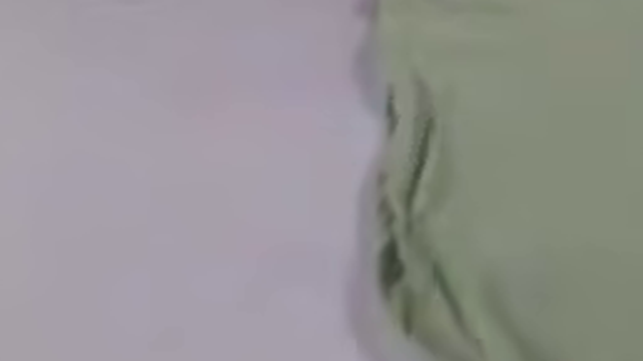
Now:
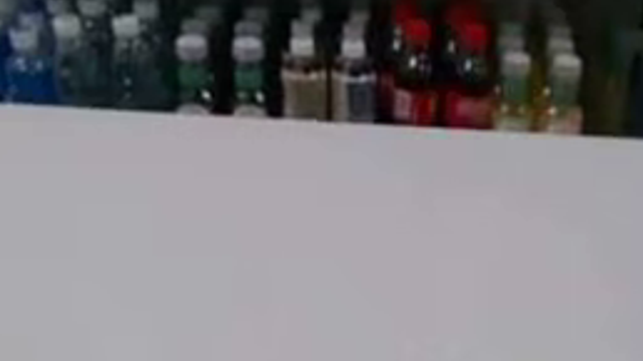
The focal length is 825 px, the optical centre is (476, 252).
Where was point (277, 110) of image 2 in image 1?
hidden
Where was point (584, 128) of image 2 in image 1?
hidden
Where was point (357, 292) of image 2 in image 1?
[333, 38]
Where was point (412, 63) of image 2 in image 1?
out of view
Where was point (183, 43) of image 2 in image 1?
out of view
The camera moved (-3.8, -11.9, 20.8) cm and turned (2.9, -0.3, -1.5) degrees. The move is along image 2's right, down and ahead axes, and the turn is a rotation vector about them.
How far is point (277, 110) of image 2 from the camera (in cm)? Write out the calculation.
In image 1: hidden, so can't triangulate
Estimated depth ≈ 112.6 cm
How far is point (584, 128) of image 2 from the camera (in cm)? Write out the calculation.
In image 1: hidden, so can't triangulate
Estimated depth ≈ 117.7 cm
